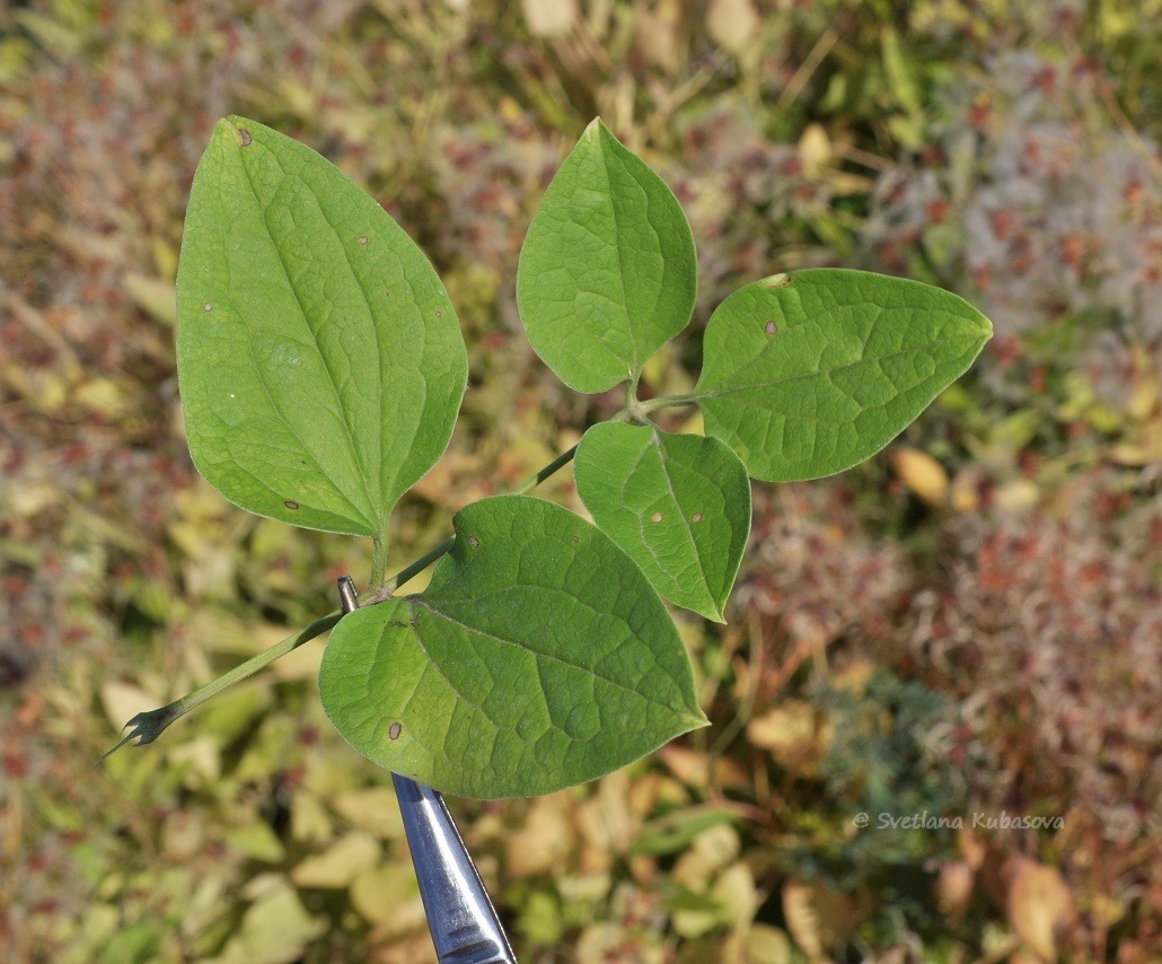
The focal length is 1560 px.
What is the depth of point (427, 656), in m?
0.197
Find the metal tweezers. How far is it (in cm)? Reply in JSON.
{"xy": [447, 869], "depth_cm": 20.1}
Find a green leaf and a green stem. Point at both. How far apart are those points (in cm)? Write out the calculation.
Green leaf: pixel (307, 338), depth ≈ 21.1 cm
Green stem: pixel (314, 630), depth ≈ 19.3 cm
Difference in the image plane ≈ 3.8 cm
Depth difference = 21.1 − 19.3 = 1.8 cm
Total distance = √(difference in the image plane² + depth difference²) = √(3.8² + 1.8²) = 4.2 cm
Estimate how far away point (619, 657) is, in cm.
18.2
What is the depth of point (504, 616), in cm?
19.2
